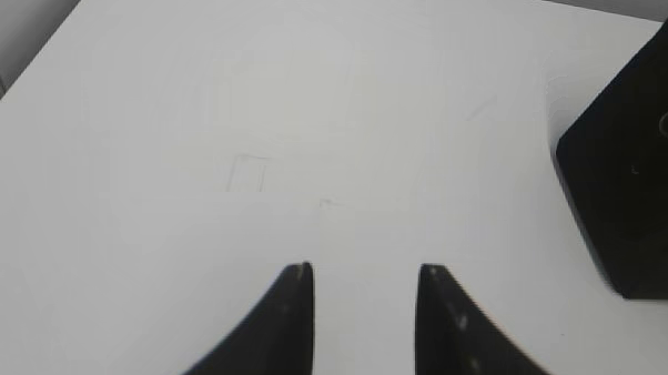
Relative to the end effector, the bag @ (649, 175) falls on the right.
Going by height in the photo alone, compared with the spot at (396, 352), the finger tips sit higher.
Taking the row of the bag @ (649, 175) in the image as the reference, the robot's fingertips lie below it.
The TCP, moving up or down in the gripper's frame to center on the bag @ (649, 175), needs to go 7.3cm down.
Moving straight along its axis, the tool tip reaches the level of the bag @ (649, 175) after 25.5cm.
